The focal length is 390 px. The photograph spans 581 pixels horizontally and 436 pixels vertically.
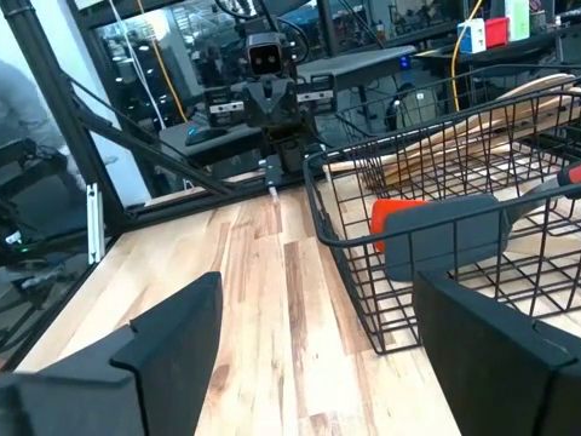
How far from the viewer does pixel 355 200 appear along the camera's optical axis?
0.613 meters

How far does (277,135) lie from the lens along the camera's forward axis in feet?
2.345

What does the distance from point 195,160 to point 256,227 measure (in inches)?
19.97

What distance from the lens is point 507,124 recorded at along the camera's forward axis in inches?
19.51

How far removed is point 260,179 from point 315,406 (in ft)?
1.770

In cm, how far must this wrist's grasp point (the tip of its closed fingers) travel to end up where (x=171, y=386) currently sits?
5.2

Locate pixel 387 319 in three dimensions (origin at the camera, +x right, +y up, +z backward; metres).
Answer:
(0.088, -0.091, -0.354)

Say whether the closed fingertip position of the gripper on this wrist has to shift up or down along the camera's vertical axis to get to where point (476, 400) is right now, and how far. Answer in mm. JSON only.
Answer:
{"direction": "down", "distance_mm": 18}

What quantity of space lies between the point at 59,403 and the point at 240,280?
0.450 meters

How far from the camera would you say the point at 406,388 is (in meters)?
0.283

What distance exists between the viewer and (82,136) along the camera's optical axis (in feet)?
2.247

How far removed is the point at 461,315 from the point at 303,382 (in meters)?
0.258

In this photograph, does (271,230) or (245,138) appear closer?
(271,230)

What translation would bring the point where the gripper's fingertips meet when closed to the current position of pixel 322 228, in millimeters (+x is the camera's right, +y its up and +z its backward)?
(13, 11, -164)

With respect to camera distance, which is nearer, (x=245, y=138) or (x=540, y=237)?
(x=540, y=237)

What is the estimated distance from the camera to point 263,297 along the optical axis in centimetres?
43.8

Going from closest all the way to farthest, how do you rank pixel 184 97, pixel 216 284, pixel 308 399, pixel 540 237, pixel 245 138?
pixel 216 284, pixel 308 399, pixel 540 237, pixel 245 138, pixel 184 97

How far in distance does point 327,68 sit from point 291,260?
0.892 metres

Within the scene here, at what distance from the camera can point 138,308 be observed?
19.18 inches

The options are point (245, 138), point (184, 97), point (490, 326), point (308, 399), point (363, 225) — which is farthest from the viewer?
point (184, 97)

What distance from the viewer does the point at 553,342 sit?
6.6 centimetres

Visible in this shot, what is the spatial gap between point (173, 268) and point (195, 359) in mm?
510

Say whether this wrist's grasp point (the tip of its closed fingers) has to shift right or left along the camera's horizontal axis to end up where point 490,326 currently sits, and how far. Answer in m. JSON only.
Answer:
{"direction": "right", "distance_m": 0.027}

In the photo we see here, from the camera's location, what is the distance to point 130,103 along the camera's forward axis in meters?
3.582

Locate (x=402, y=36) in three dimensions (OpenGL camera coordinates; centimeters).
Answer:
(99.8, 161.3, -347.1)

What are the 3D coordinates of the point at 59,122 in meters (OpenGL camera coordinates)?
(-0.399, 0.165, -0.669)

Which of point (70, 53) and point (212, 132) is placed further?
point (70, 53)
